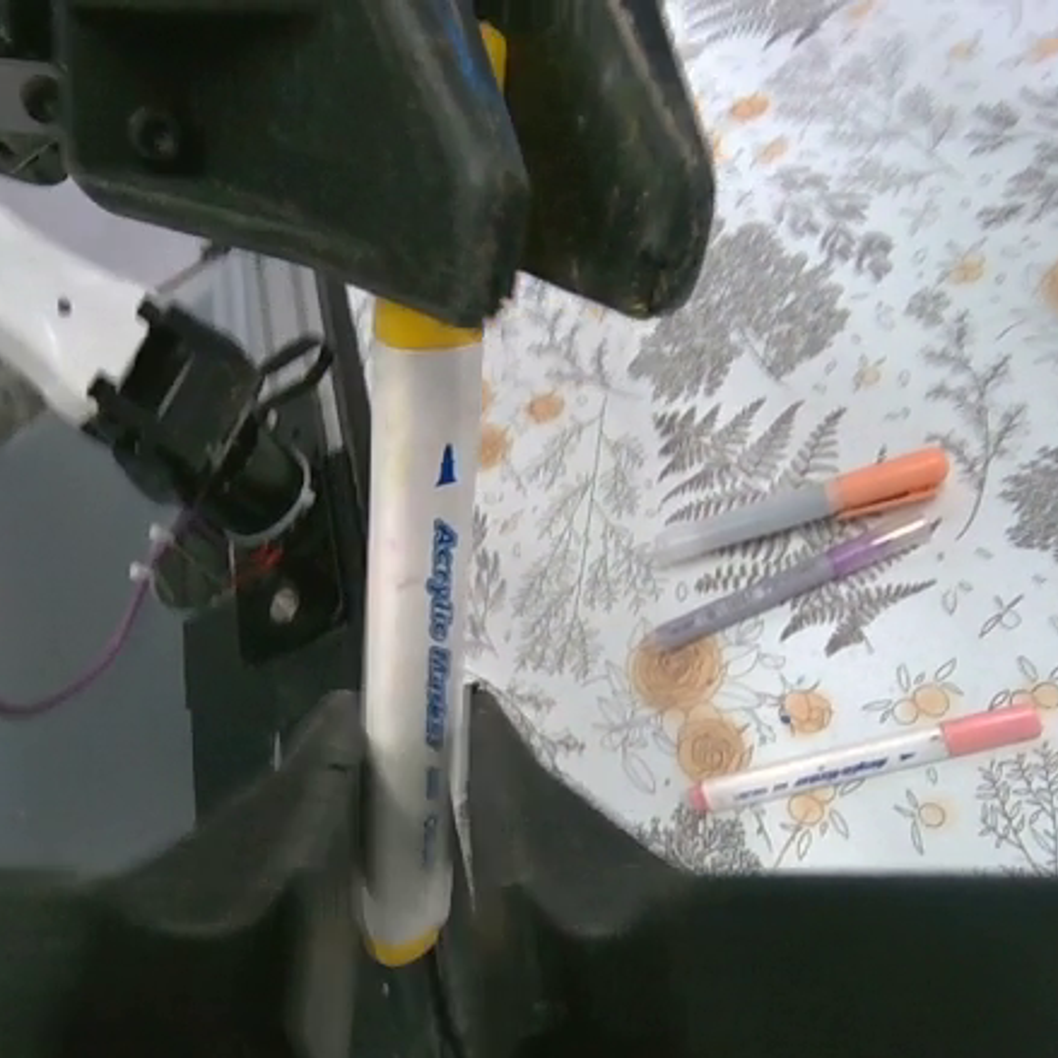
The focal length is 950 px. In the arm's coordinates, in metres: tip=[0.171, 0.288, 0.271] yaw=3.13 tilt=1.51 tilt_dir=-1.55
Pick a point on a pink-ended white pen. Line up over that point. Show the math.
Pink-ended white pen: at (1015, 724)
Spot straight below the gripper: (738, 1016)
Gap right in the image ≈ 0.112 m
Gap up in the image ≈ 0.079 m
Image right, in the arm's axes = (cos(yaw), sin(yaw)) = (cos(3.13), sin(3.13)) = (-1.000, 0.012)
Image up, in the arm's axes = (-sin(yaw), cos(yaw)) = (-0.012, -1.000)
Move = gap right × image right + gap up × image up = 0.112 × (-1.000, 0.012) + 0.079 × (-0.012, -1.000) = (-0.113, -0.078) m
New position = tip + move = (0.171, 0.288) + (-0.113, -0.078) = (0.058, 0.210) m
Distance to move = √((-0.113)² + (-0.078)²) = 0.137 m
Lined up before the move (within 0.02 m)? 0.137 ≥ 0.02, so no
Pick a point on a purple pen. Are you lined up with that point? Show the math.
Purple pen: at (902, 531)
Spot straight below the gripper: (738, 1016)
Gap right in the image ≈ 0.100 m
Gap up in the image ≈ 0.166 m
Image right, in the arm's axes = (cos(yaw), sin(yaw)) = (cos(3.13), sin(3.13)) = (-1.000, 0.012)
Image up, in the arm's axes = (-sin(yaw), cos(yaw)) = (-0.012, -1.000)
Move = gap right × image right + gap up × image up = 0.100 × (-1.000, 0.012) + 0.166 × (-0.012, -1.000) = (-0.102, -0.165) m
New position = tip + move = (0.171, 0.288) + (-0.102, -0.165) = (0.069, 0.123) m
Distance to move = √((-0.102)² + (-0.165)²) = 0.194 m
Lined up (within 0.02 m)? 0.194 ≥ 0.02, so no
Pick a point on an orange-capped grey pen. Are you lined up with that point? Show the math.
Orange-capped grey pen: at (909, 480)
Spot straight below the gripper: (738, 1016)
Gap right in the image ≈ 0.107 m
Gap up in the image ≈ 0.180 m
Image right, in the arm's axes = (cos(yaw), sin(yaw)) = (cos(3.13), sin(3.13)) = (-1.000, 0.012)
Image up, in the arm's axes = (-sin(yaw), cos(yaw)) = (-0.012, -1.000)
Move = gap right × image right + gap up × image up = 0.107 × (-1.000, 0.012) + 0.180 × (-0.012, -1.000) = (-0.109, -0.179) m
New position = tip + move = (0.171, 0.288) + (-0.109, -0.179) = (0.062, 0.109) m
Distance to move = √((-0.109)² + (-0.179)²) = 0.210 m
Lined up (within 0.02 m)? 0.210 ≥ 0.02, so no
